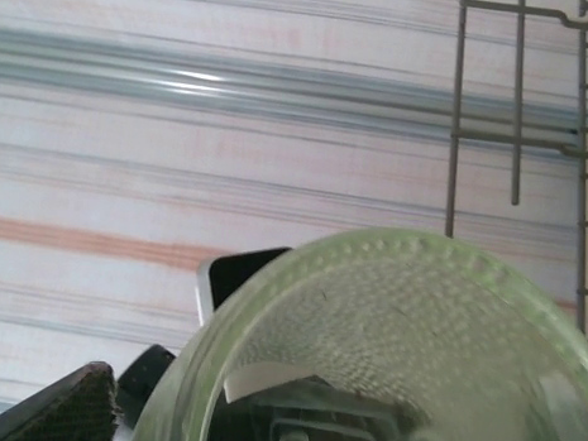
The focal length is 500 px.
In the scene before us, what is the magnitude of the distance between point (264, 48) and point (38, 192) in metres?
0.37

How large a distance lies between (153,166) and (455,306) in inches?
26.84

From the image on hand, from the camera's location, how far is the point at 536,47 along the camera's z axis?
0.54 m

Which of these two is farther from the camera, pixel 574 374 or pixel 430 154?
pixel 430 154

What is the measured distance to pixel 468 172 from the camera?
0.68 m

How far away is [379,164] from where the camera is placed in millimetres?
696

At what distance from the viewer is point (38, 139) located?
0.73m

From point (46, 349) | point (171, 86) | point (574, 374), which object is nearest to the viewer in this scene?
point (574, 374)

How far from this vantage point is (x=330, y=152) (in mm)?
704

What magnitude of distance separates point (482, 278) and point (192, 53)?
68.0 centimetres

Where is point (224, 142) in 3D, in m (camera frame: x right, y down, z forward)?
(-0.098, -0.111, 0.716)

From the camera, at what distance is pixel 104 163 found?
2.351 ft

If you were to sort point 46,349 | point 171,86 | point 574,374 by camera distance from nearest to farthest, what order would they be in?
point 574,374
point 46,349
point 171,86

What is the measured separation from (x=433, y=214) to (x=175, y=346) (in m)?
0.39

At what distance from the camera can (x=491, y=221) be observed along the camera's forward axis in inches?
26.27

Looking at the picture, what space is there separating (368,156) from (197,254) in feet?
0.90

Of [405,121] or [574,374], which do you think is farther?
[405,121]

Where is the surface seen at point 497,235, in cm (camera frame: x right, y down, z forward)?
(27.7, 2.1, 66.2)

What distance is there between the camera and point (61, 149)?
0.72 metres

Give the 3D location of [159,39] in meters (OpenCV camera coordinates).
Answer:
(-0.176, -0.238, 0.668)

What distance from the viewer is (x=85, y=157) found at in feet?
2.36

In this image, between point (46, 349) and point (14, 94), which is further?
point (14, 94)

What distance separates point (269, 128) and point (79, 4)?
11.13 inches
